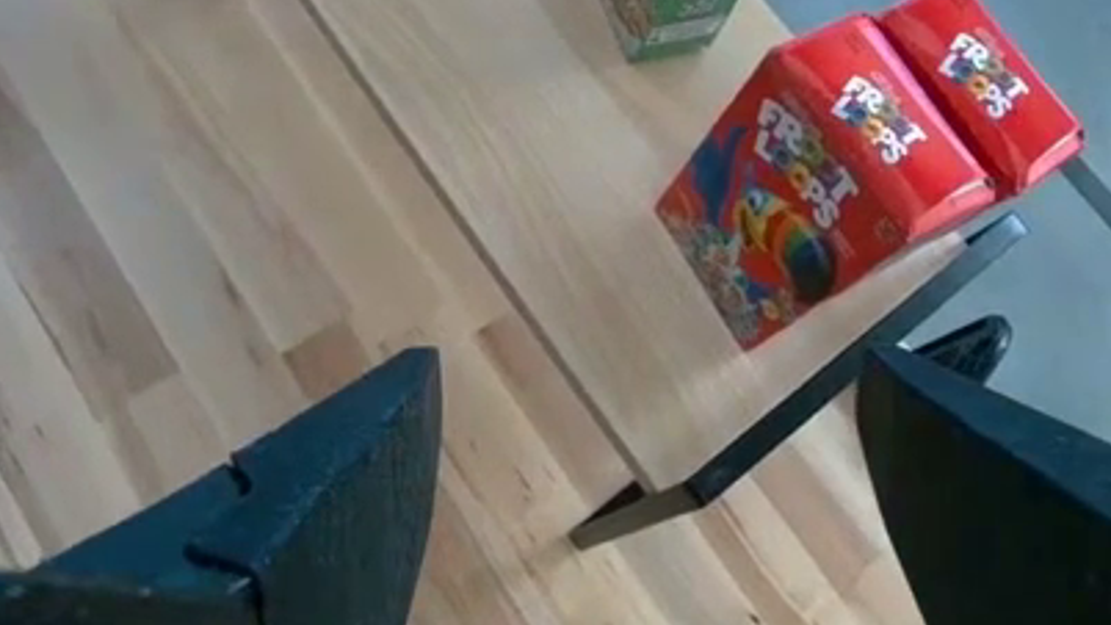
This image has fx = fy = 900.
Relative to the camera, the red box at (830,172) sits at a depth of 285 mm.
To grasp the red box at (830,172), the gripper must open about 74 mm.
